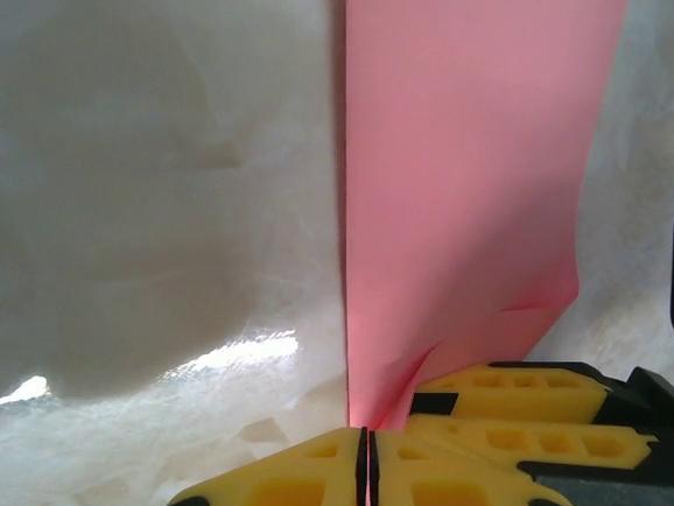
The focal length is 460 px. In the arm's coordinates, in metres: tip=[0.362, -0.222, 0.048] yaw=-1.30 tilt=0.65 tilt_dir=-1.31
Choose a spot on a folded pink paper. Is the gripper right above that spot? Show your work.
Folded pink paper: pixel (467, 198)
Going straight down, the gripper lands at: (292, 373)
Error right in the picture ≈ 0.057 m
Error up in the picture ≈ 0.036 m
Picture right, in the arm's axes = (cos(yaw), sin(yaw)) = (cos(-1.30), sin(-1.30)) = (0.267, -0.964)
Picture up, in the arm's axes = (-sin(yaw), cos(yaw)) = (0.964, 0.267)
Move = error right × picture right + error up × picture up = 0.057 × (0.267, -0.964) + 0.036 × (0.964, 0.267) = (0.050, -0.045) m
Goal = tip + move = (0.362, -0.222) + (0.050, -0.045) = (0.412, -0.267) m
Distance to move = √(0.050² + (-0.045)²) = 0.067 m
Lined up (within 0.02 m)? 0.067 ≥ 0.02, so no
